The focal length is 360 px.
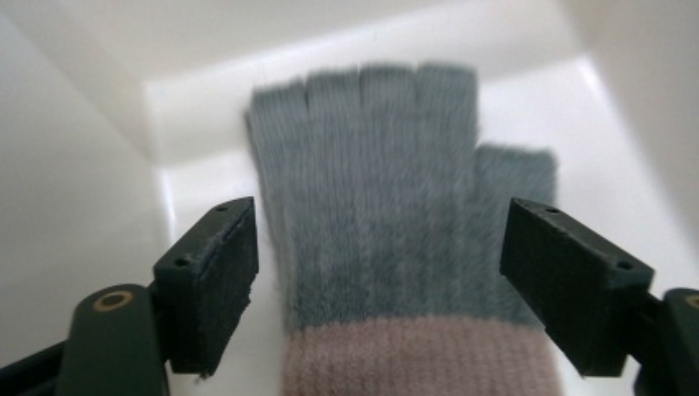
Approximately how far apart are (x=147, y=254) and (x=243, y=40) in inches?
4.13

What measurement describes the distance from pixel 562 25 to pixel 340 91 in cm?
11.4

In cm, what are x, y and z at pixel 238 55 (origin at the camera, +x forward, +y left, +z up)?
(17.2, 5.3, 6.9)

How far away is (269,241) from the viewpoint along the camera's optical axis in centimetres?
14.8

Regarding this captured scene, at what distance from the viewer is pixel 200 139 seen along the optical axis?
0.166 meters

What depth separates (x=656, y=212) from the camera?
150 millimetres

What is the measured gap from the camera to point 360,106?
6.43 inches

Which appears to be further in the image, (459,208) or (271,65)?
(271,65)

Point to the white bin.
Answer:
[73, 174]

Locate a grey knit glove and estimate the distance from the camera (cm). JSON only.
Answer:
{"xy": [371, 216], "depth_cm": 14.6}

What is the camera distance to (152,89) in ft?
0.567

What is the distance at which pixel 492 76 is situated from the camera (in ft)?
0.550

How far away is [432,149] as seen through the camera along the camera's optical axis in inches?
6.16

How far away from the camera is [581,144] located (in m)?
0.158

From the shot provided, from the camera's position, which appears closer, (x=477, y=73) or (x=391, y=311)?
(x=391, y=311)

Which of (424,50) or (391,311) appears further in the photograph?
(424,50)

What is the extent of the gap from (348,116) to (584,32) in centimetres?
12.2

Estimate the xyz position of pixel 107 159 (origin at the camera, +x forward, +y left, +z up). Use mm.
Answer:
(137, 93, 15)

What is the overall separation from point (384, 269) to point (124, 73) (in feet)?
0.473
